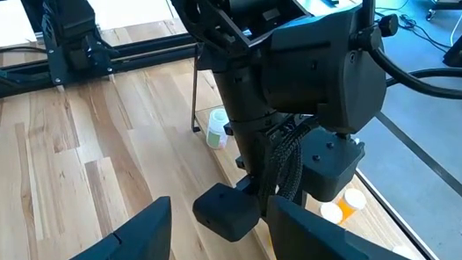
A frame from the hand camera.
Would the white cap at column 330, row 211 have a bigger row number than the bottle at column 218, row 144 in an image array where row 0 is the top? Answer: yes
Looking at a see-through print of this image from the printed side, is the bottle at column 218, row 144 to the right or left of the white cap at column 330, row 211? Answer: left
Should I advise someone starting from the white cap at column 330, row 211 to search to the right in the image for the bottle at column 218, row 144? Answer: no
